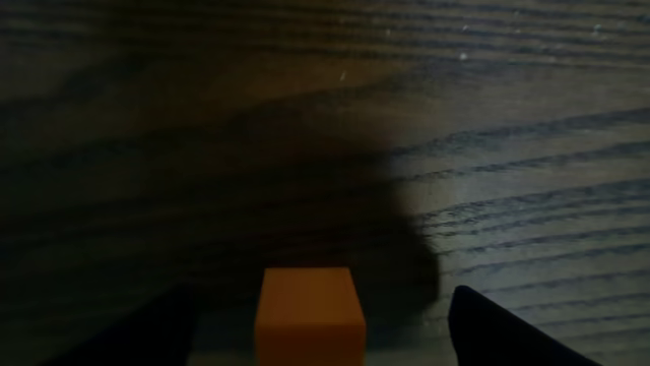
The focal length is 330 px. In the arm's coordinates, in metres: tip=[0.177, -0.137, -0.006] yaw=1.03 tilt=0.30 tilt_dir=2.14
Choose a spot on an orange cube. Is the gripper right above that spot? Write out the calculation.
Orange cube: at (310, 323)
Where the gripper would land: (318, 305)
Error right in the image ≈ -0.003 m
Error up in the image ≈ 0.009 m (measured in the arm's xy plane; from this camera angle, the point appears below the landing spot)
Image right, in the arm's axes = (cos(yaw), sin(yaw)) = (cos(1.03), sin(1.03)) = (0.515, 0.857)
Image up, in the arm's axes = (-sin(yaw), cos(yaw)) = (-0.857, 0.515)
Move = error right × image right + error up × image up = -0.003 × (0.515, 0.857) + 0.009 × (-0.857, 0.515) = (-0.009, 0.002) m
Target = tip + move = (0.177, -0.137) + (-0.009, 0.002) = (0.168, -0.135) m
Distance to move = √((-0.009)² + 0.002²) = 0.009 m
Lined up (within 0.02 m)? 0.009 < 0.02, so yes
